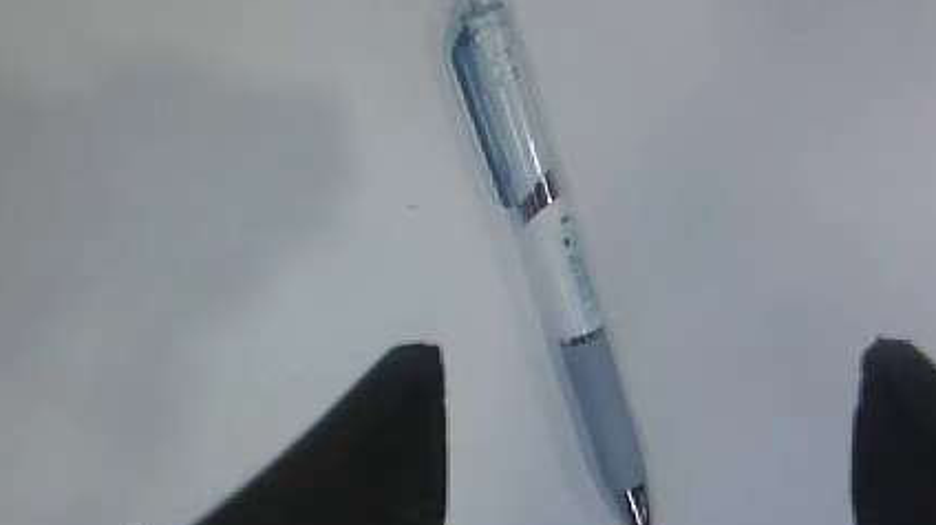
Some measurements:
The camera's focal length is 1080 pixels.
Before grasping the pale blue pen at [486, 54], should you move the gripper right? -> No
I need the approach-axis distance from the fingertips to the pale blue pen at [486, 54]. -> Around 146 millimetres
